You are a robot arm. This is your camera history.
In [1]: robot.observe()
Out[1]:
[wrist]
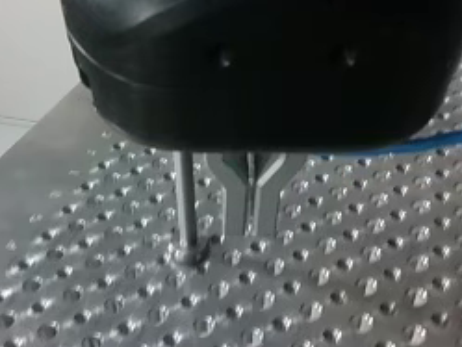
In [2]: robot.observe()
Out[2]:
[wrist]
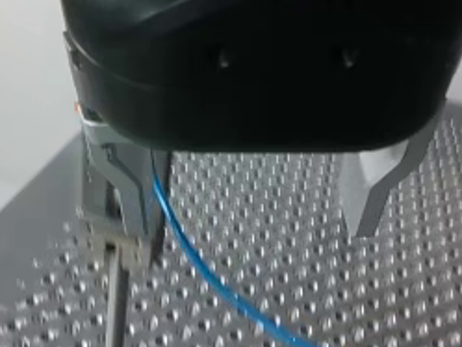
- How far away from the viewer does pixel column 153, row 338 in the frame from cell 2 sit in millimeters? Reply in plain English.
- Depth: 320 mm.
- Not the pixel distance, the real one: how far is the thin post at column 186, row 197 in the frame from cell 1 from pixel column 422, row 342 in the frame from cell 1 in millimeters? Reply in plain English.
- Around 111 mm, point to point.
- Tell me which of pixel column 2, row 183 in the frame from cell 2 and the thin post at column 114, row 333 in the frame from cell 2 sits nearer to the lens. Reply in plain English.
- It's the thin post at column 114, row 333 in the frame from cell 2.
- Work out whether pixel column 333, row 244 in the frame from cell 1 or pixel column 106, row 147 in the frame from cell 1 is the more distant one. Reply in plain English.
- I'd go with pixel column 106, row 147 in the frame from cell 1.
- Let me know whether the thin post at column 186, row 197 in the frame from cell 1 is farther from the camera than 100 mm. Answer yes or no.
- yes
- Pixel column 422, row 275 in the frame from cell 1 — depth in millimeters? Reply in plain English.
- 250 mm.
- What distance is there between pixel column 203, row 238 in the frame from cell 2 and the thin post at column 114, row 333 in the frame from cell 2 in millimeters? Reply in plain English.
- About 166 mm apart.
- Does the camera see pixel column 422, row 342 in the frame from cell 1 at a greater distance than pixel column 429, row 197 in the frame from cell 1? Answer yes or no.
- no
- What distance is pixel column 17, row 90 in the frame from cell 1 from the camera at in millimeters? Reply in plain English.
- 1564 mm.
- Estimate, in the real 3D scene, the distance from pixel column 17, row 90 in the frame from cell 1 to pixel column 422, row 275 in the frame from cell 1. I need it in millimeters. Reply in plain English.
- Around 1506 mm.
